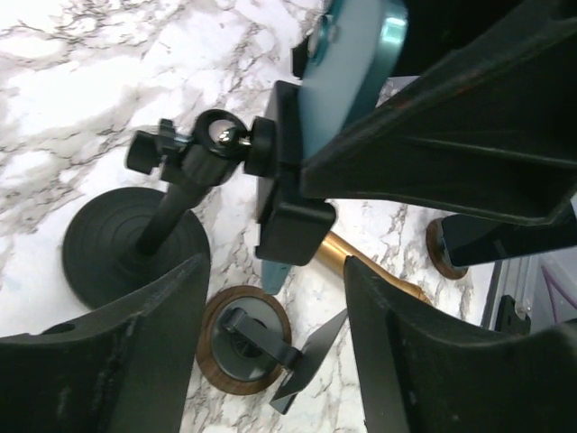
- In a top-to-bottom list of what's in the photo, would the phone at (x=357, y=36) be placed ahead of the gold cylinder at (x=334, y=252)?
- Yes
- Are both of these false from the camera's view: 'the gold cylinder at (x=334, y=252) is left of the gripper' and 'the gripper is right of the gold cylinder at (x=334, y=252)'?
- Yes
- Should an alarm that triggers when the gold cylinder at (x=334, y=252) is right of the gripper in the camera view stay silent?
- No
